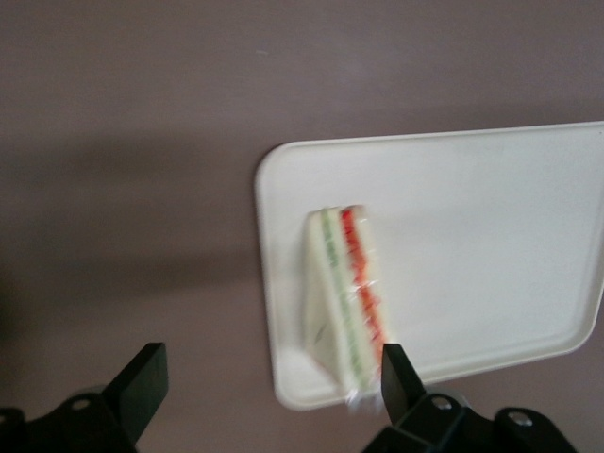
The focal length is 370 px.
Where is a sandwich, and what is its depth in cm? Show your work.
Location: (342, 293)
Edges: (304, 308), (379, 301)
Size in the image = sqrt((379 - 304)^2 + (308 - 301)^2) = 75 px
Physical size ≈ 7.1 cm
Distance = focal length * physical size / size in the image = 370 * 7.1 / 75 = 35.0 cm
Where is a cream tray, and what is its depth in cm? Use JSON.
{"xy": [472, 226], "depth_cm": 35.6}
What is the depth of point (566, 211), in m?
0.374
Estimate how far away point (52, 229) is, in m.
0.280
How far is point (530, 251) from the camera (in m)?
0.381
